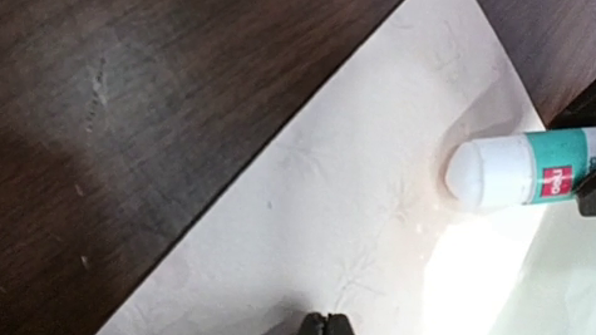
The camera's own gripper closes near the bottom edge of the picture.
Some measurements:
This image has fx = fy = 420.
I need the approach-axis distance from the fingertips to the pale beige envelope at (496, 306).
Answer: It's 3.4 centimetres.
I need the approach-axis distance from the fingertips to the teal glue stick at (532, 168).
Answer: It's 3.4 centimetres.
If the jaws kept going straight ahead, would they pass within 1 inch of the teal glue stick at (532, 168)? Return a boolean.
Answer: false
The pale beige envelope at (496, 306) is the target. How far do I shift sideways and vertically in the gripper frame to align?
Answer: The gripper should go 6.4 centimetres right and 3.7 centimetres down.
